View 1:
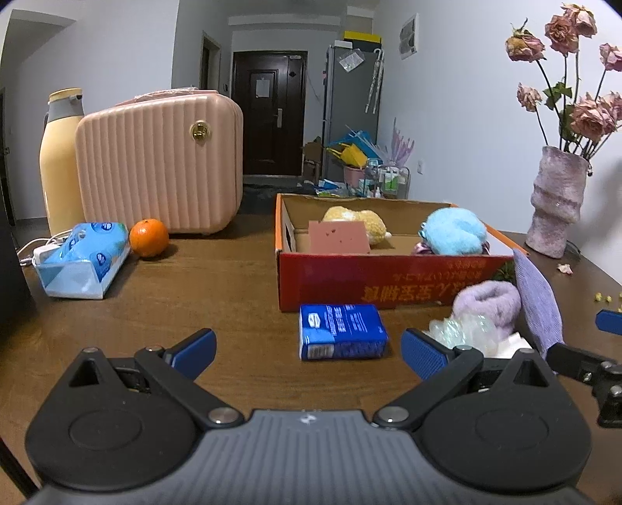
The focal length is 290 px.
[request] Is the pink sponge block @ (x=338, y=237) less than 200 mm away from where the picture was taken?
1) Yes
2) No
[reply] 2
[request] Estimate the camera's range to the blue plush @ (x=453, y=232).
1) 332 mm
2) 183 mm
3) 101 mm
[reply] 1
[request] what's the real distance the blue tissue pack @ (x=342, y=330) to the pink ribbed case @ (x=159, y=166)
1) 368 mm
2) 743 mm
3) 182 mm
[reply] 1
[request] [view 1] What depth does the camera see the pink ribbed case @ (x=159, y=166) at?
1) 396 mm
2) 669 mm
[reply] 1
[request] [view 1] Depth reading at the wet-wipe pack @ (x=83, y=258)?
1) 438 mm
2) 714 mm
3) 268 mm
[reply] 3
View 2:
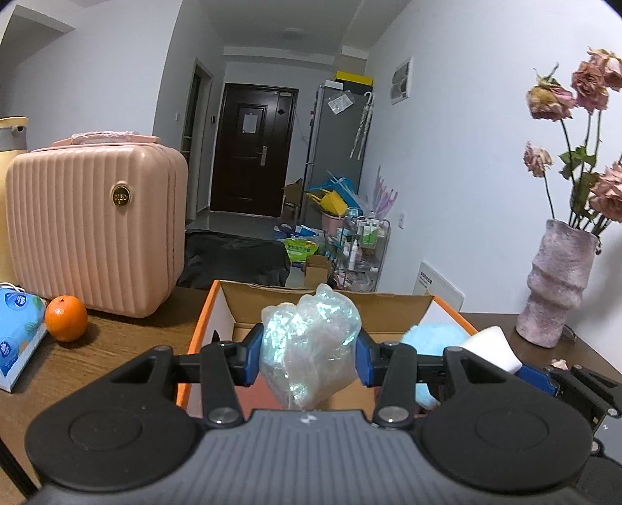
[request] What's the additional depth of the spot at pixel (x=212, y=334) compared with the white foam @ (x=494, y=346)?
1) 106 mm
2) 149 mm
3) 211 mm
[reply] 2
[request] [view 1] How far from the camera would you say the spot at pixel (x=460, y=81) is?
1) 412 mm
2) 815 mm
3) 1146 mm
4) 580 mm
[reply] 3
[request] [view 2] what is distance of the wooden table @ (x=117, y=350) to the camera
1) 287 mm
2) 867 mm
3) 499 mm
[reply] 1
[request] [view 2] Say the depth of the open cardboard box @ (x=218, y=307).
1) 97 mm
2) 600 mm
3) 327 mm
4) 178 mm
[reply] 3
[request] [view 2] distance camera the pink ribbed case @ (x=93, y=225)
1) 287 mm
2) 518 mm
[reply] 1
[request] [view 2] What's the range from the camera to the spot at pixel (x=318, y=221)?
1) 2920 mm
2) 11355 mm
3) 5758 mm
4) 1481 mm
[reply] 1
